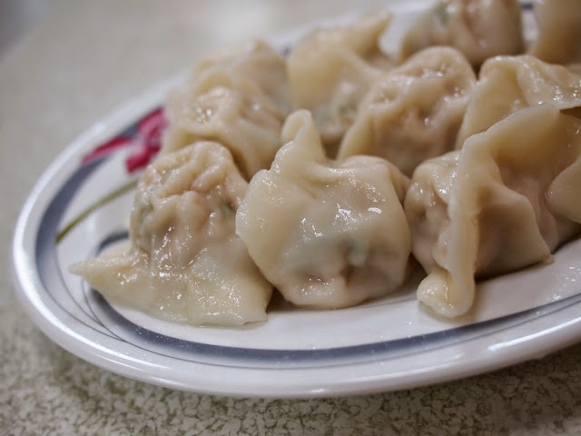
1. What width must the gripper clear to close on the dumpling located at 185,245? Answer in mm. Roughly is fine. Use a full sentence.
The breadth of the dumpling located at 185,245 is about 42 millimeters.
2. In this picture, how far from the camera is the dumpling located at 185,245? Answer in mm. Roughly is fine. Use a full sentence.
Seen from the camera, the dumpling located at 185,245 lies at a depth of 206 millimeters.
